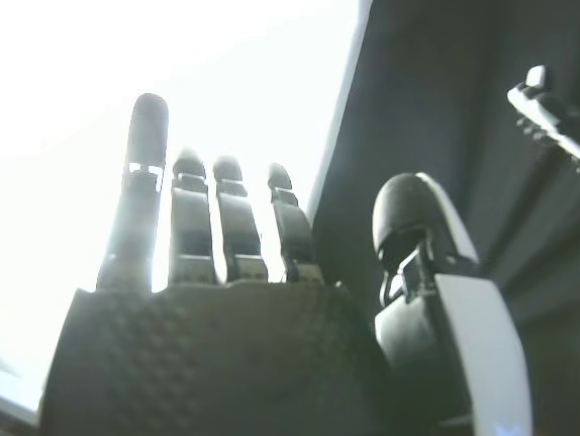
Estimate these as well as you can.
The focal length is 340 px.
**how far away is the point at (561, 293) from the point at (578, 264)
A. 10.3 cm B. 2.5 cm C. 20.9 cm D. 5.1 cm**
A.

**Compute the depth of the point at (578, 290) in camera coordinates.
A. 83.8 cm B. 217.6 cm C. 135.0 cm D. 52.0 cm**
A.

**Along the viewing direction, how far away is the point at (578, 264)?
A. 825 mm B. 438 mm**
A.

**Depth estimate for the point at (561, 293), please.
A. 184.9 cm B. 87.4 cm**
B.

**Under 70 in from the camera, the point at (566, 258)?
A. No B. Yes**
B.

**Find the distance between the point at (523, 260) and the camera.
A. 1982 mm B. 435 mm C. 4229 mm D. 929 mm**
D.

